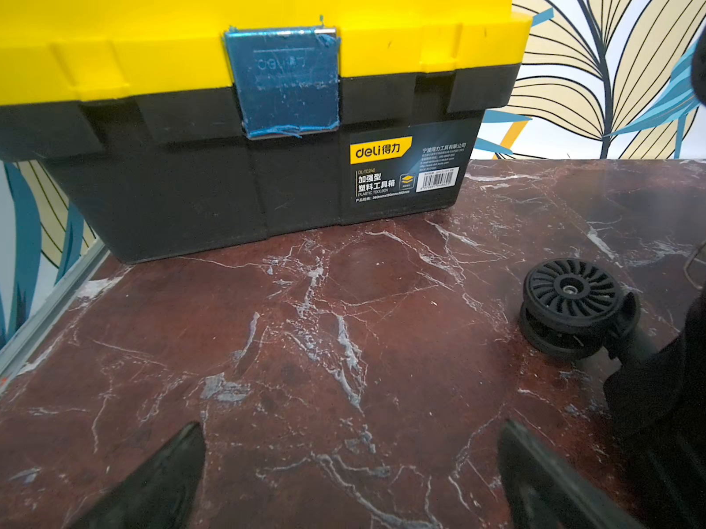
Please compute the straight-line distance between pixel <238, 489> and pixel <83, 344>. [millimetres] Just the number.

155

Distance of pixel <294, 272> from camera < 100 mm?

No.

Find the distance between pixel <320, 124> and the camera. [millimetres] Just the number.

209

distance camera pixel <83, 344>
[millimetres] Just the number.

211

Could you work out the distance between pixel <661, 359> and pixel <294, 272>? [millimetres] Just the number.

232

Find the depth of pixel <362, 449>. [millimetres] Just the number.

168

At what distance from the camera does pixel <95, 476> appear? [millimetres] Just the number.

159

